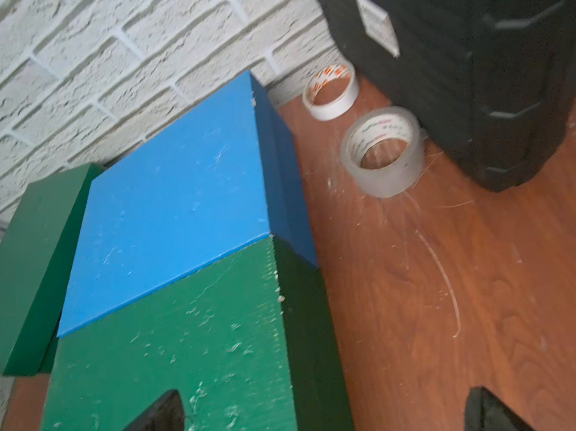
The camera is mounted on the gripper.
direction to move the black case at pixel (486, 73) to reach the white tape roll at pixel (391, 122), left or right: left
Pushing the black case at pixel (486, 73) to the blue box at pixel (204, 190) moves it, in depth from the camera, farther
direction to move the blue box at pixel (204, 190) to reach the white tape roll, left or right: right
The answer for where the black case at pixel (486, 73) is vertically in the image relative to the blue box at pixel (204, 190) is up.
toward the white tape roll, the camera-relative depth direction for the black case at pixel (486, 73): farther
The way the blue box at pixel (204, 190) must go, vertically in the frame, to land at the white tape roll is up.
